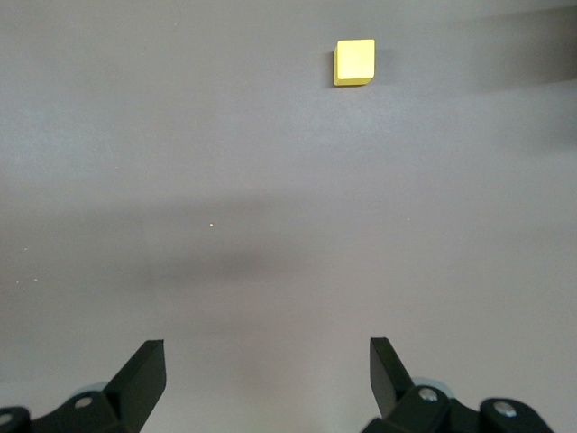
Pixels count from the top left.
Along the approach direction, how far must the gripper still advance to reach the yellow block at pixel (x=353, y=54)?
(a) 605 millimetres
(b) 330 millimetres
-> (b) 330 millimetres
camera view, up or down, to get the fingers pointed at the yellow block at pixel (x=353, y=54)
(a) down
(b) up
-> (b) up
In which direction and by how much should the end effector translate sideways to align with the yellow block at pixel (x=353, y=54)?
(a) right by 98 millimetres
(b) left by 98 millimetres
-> (a) right by 98 millimetres
